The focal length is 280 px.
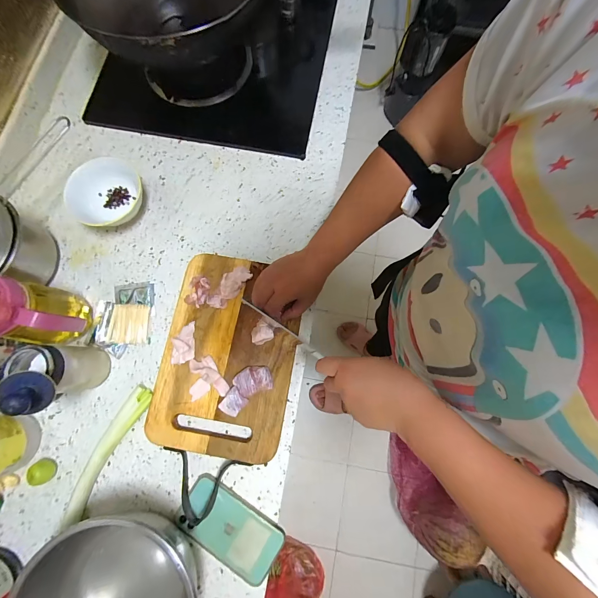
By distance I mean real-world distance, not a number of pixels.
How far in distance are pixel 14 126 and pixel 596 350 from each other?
0.847 m

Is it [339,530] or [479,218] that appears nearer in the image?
[479,218]

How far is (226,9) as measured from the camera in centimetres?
60.1

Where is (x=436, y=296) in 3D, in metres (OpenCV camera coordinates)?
(0.145, -0.003, 0.299)

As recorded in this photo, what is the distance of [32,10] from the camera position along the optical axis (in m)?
0.526

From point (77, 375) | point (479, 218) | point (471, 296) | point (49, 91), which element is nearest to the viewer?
point (479, 218)

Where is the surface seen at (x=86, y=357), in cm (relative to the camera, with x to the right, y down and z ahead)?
(-31.2, 8.6, 41.5)

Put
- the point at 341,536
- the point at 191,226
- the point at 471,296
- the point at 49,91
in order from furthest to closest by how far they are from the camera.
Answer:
1. the point at 341,536
2. the point at 49,91
3. the point at 191,226
4. the point at 471,296

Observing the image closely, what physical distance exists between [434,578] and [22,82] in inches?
72.20

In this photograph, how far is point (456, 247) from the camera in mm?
238

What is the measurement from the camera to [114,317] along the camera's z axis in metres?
0.462

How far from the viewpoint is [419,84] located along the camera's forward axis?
1352mm

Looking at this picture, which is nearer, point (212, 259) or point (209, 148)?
point (212, 259)

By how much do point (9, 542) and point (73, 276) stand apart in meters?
0.398

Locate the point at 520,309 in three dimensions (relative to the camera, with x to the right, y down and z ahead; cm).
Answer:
(14.7, 0.7, 18.9)

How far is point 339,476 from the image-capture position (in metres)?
1.234

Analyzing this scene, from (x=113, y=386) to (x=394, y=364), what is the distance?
1.419ft

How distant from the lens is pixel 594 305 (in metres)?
0.156

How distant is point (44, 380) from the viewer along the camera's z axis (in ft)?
1.077

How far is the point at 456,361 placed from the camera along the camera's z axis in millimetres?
269

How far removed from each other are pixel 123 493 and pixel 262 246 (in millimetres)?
438

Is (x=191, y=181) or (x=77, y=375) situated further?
(x=191, y=181)

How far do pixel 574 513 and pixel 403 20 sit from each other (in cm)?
252.7
